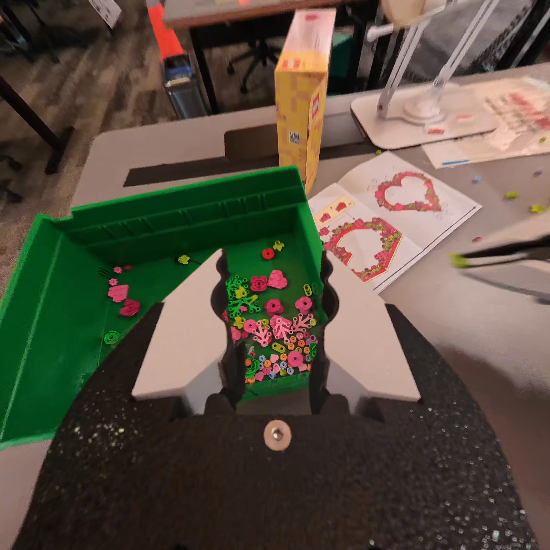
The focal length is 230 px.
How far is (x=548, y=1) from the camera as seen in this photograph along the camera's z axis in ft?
4.682

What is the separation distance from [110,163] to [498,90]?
76.7 centimetres

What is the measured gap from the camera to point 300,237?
0.294 meters

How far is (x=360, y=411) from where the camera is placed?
6.6 centimetres

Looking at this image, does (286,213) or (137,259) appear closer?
(286,213)

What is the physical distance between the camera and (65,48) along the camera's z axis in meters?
2.811

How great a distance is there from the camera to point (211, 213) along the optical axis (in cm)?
27.8

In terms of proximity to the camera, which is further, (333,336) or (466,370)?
(466,370)

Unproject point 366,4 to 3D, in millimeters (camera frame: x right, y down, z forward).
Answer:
(461, -1356, 1158)

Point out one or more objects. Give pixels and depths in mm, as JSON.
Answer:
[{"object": "green bin", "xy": [184, 208], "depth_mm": 265}, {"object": "open instruction booklet", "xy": [387, 226], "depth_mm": 325}, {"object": "yellow box", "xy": [300, 98], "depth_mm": 277}, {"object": "grey table", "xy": [446, 327], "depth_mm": 260}]

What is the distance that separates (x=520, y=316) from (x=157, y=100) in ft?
9.156

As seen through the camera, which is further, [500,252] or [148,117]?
[148,117]

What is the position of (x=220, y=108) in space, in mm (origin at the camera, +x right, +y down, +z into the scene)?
(-462, -1405, 1943)

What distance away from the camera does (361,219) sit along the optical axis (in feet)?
1.096

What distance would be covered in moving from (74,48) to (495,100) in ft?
14.456

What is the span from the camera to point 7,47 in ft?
9.245

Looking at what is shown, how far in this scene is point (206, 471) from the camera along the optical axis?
1.75 inches

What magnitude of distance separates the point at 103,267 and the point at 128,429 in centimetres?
32.3
